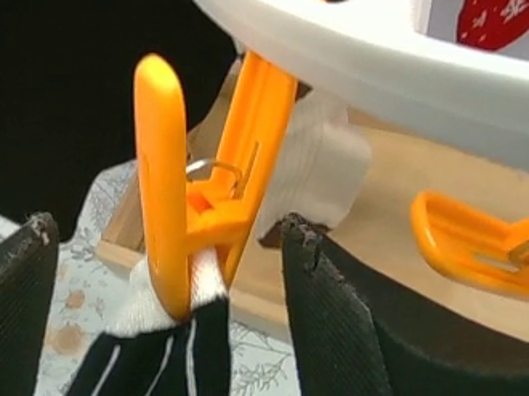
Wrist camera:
Prompt: How far sideways must you move the gripper to be aligned with the orange clip at (x=175, y=231) (centimeters)?
Response: right: 0.2 cm

